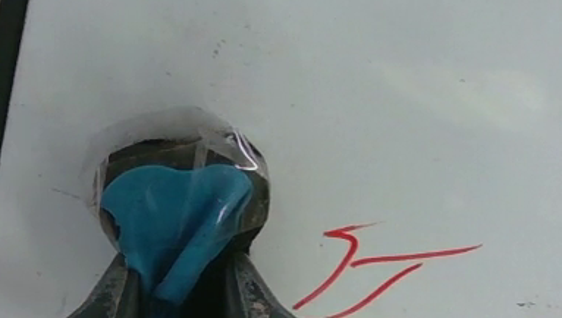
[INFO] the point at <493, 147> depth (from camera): 140 millimeters
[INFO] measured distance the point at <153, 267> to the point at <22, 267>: 47 millimeters
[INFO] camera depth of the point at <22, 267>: 154 millimeters
